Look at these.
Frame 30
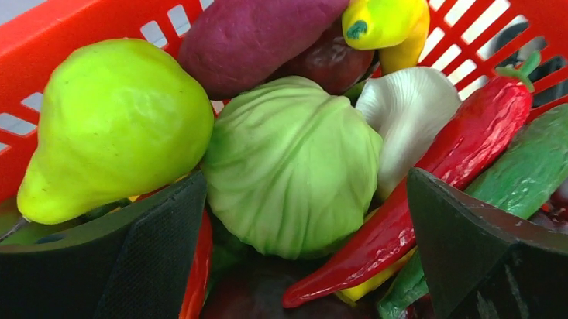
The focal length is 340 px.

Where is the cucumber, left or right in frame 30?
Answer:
right
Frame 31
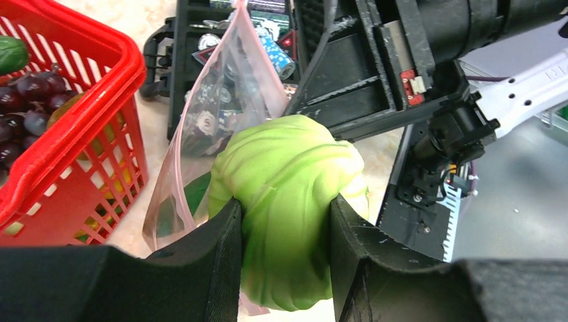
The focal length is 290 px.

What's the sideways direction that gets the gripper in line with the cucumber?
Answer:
left
